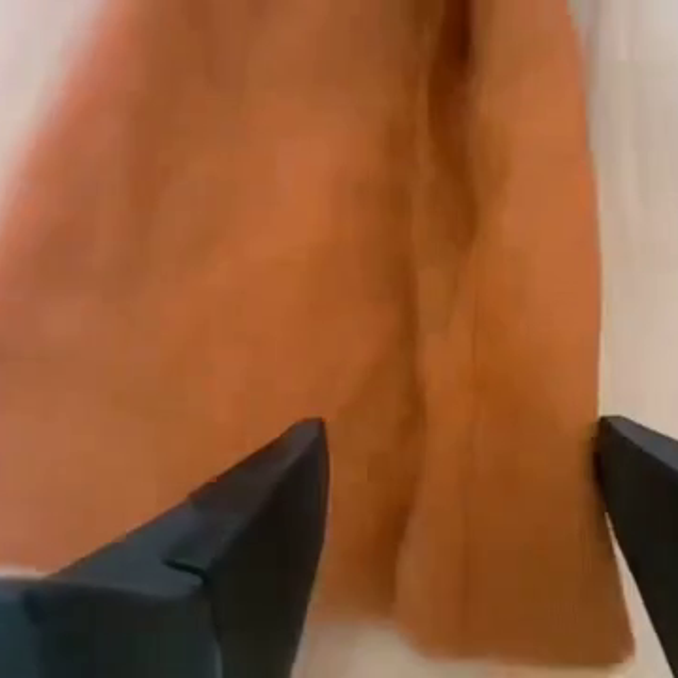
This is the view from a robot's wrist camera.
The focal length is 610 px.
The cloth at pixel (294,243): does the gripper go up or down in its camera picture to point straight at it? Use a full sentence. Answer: Going by the hand-eye camera, the hand must shift toward the cloth at pixel (294,243) up.
